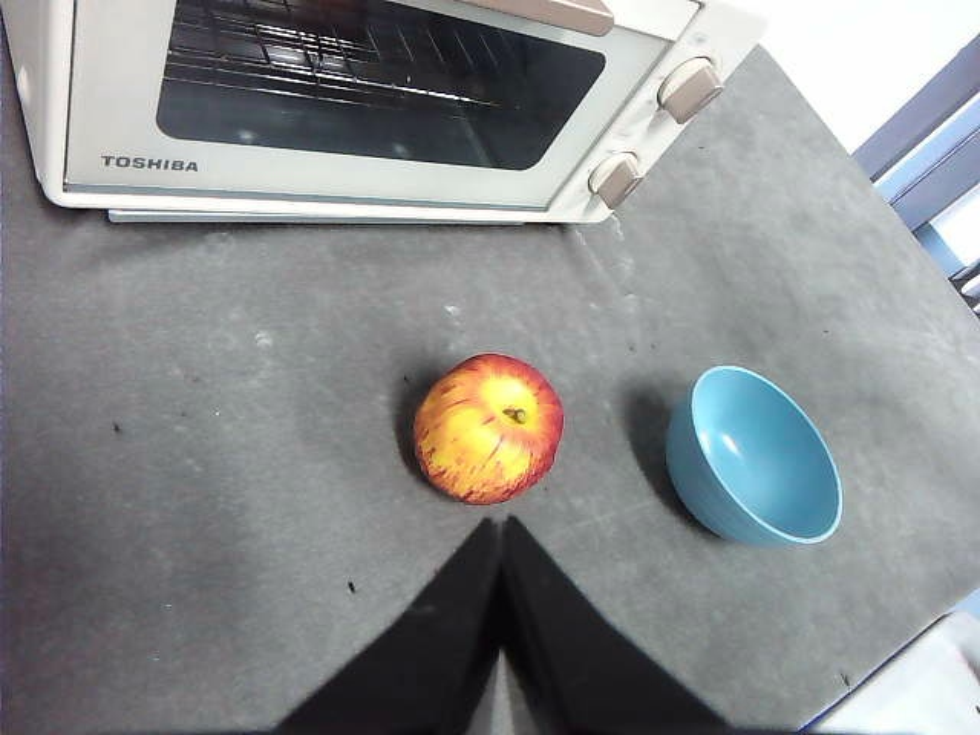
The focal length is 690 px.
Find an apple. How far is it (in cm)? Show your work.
Pixel: (487, 431)
Edge pixels: (426, 476), (549, 384)
Size in the image = √((549 − 426)² + (476 − 384)²) = 154 px
True size ≈ 7.9 cm
Depth = focal length × true size ÷ size in the image = 690 × 7.9 ÷ 154 = 35.4 cm
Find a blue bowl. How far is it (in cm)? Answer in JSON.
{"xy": [754, 454], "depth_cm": 48.9}
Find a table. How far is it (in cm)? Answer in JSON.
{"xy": [231, 490], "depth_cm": 31.6}
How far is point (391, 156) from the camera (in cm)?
38.8
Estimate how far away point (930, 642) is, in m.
0.502
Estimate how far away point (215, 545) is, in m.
0.299
